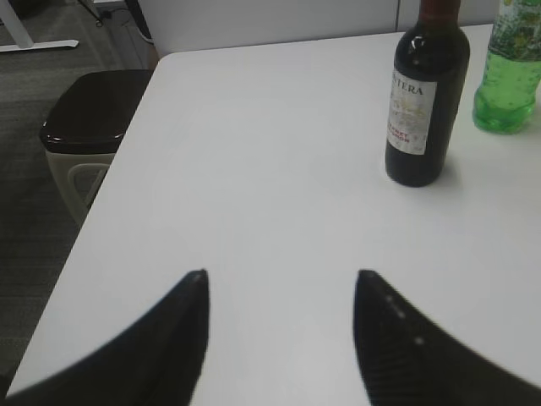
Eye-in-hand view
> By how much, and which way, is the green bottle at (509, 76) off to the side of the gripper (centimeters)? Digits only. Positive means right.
24.6
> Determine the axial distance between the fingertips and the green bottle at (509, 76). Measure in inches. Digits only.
14.2
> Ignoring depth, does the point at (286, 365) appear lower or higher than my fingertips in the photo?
lower
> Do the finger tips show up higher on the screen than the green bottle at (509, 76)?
no
